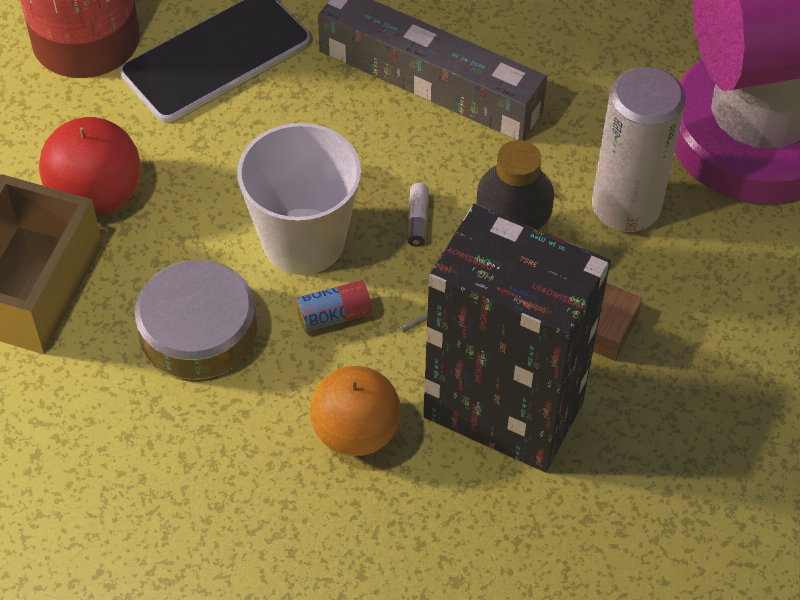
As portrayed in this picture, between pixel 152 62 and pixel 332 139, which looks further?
pixel 152 62

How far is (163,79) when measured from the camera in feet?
4.482

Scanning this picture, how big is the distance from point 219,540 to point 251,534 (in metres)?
0.022

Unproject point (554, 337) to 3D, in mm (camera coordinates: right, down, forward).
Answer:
(94, 23, 1045)

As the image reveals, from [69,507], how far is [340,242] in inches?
10.77

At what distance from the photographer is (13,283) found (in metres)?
1.262

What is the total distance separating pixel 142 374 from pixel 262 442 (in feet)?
0.340

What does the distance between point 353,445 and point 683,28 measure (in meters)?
0.491

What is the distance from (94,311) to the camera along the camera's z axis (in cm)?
125.2

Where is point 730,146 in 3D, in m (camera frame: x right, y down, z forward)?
(0.250, -0.116, 1.299)

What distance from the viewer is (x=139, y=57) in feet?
4.524

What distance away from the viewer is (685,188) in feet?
4.332

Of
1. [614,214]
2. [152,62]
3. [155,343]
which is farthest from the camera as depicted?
[152,62]

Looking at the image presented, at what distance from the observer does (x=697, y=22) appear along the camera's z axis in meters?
1.263

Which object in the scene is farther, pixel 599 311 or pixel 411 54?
pixel 411 54

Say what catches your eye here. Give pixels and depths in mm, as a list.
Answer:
- can (637,148): 1210 mm
- phone (214,57): 1380 mm

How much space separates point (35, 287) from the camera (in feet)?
3.924

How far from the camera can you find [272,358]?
123.1cm
